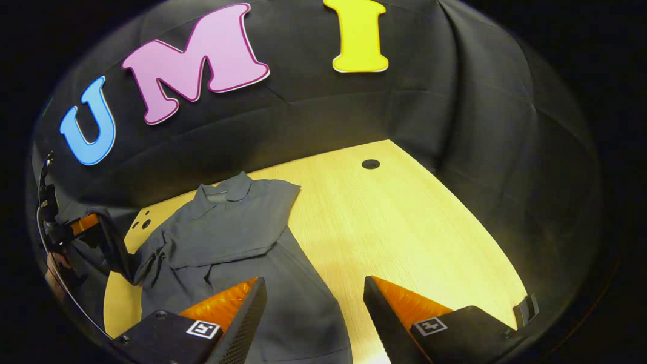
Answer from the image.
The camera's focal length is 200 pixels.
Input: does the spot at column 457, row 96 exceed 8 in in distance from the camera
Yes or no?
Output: yes
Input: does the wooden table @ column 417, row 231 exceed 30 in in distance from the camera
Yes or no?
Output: no
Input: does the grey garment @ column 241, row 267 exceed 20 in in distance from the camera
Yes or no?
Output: no
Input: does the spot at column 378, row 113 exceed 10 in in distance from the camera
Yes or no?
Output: yes
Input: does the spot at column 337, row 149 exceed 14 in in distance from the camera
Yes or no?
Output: yes
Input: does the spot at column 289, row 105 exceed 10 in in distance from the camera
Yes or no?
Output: yes
